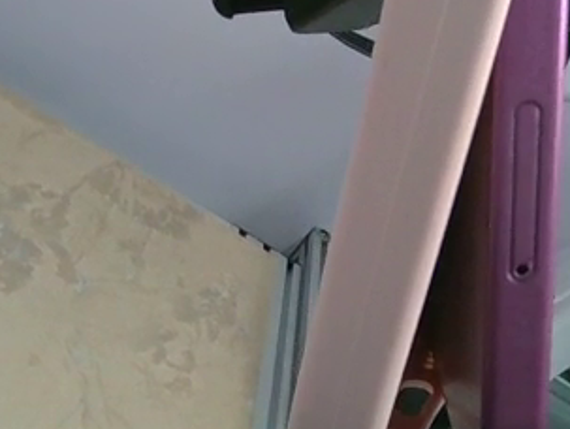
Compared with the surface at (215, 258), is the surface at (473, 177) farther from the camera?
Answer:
no
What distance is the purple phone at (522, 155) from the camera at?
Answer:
Around 7.6 cm.
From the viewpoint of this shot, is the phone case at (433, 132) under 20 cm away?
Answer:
yes
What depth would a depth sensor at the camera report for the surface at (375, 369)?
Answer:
Somewhere near 8.0 cm.
